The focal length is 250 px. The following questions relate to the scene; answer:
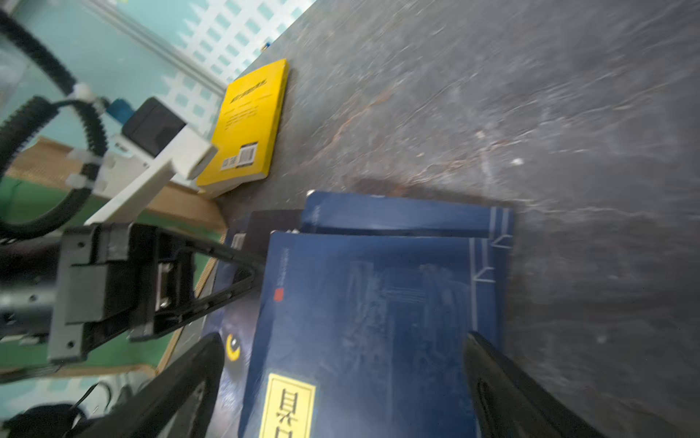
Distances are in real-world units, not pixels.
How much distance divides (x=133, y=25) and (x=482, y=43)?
0.881m

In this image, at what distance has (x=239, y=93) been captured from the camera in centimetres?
44.1

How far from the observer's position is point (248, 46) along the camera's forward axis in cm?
64.1

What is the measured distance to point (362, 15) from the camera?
0.314 meters

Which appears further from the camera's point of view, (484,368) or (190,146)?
(190,146)

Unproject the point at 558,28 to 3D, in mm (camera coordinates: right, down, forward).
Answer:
(130, -104, 148)

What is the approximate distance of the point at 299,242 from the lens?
15.5 centimetres

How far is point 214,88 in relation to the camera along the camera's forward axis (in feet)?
2.616

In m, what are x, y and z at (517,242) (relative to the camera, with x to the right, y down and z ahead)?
(0.091, 0.015, 0.128)

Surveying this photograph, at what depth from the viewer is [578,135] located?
0.410 ft

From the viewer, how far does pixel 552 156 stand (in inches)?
5.10

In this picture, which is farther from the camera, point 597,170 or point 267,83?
point 267,83

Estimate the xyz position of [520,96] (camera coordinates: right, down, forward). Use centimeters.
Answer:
(10.9, -6.6, 15.1)

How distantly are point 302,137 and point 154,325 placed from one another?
0.239m

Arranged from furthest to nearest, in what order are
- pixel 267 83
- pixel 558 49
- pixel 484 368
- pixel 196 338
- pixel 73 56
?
pixel 73 56 > pixel 267 83 > pixel 196 338 > pixel 558 49 > pixel 484 368

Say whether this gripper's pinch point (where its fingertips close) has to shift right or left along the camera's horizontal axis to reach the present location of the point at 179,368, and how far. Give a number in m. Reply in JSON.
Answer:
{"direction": "left", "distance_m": 0.053}

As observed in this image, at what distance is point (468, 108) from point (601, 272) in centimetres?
11.6

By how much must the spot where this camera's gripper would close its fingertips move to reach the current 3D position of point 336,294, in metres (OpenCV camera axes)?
(-0.005, -0.008, 0.040)

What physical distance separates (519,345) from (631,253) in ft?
0.188

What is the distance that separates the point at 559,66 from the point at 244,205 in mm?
376

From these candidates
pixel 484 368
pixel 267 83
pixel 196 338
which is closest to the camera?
pixel 484 368

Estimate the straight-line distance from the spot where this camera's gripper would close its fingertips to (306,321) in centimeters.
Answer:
4.8

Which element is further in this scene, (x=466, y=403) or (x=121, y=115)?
(x=121, y=115)

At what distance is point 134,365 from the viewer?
382mm

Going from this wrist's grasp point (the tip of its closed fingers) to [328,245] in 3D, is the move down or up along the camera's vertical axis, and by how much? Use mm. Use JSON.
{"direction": "up", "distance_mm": 32}

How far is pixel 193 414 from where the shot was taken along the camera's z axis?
0.275 feet

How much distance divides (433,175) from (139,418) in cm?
17.7
